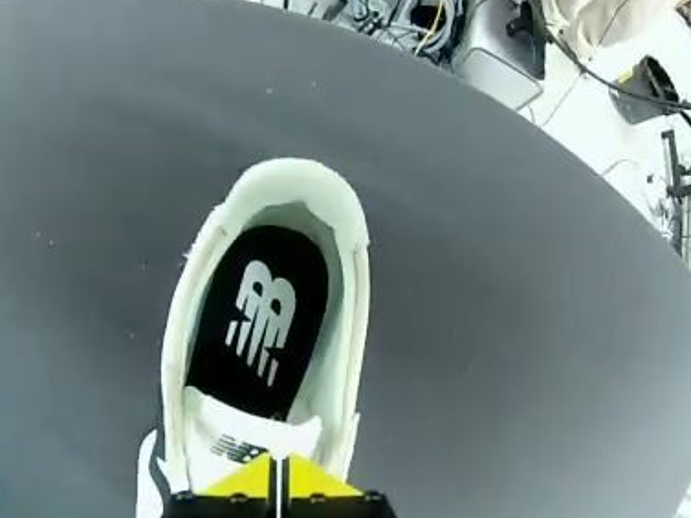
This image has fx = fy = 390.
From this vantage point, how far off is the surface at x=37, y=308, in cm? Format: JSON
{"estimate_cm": 19.6}
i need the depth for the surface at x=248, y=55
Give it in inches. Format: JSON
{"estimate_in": 9.5}
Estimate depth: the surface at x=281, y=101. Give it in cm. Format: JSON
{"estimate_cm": 24.1}
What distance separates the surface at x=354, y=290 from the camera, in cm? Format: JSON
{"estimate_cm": 14.8}
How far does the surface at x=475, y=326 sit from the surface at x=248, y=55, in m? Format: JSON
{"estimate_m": 0.242}
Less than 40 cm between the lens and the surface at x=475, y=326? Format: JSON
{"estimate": true}
